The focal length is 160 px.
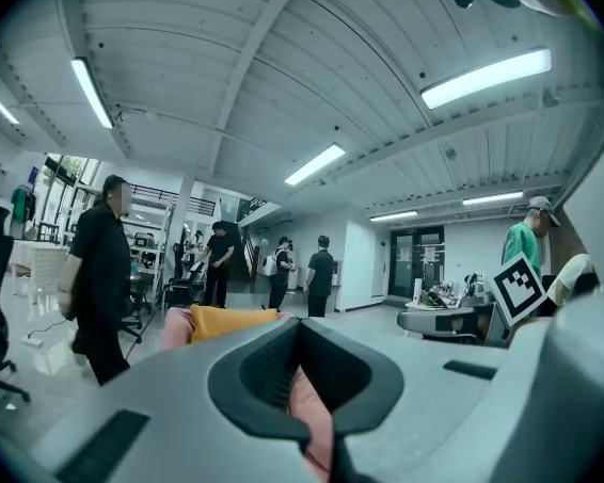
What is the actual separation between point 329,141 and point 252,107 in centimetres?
114.8

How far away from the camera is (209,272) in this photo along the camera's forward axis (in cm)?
283.5

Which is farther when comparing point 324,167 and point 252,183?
point 252,183

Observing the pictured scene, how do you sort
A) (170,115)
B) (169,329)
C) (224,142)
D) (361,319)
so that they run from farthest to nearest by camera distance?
1. (361,319)
2. (224,142)
3. (170,115)
4. (169,329)

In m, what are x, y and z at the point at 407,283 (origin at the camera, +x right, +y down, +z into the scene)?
(3.639, 1.441, 4.929)

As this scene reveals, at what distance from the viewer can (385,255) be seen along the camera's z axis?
5290 mm

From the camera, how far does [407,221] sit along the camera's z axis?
4792mm

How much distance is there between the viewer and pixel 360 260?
4.375 m

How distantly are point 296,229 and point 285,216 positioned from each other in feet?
2.095

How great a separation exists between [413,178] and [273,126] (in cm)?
266.8

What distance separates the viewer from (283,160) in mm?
2695

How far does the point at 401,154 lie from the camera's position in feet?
6.130

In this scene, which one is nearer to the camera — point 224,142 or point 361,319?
point 224,142

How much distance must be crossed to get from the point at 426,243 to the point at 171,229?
692.7 cm

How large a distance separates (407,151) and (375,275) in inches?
154.50

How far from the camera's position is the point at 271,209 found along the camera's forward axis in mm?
5057

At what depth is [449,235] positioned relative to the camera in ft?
13.167

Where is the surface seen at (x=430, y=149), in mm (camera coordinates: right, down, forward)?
(1905, -1360, 1827)

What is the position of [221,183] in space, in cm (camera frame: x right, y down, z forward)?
(-177.3, -127.6, 322.3)

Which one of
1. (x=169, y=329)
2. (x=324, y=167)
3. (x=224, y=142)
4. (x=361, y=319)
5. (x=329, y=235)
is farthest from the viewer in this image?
(x=329, y=235)

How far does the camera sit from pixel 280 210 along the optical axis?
16.108ft

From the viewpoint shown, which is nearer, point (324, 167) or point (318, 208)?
point (324, 167)

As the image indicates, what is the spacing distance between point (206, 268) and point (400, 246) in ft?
19.353
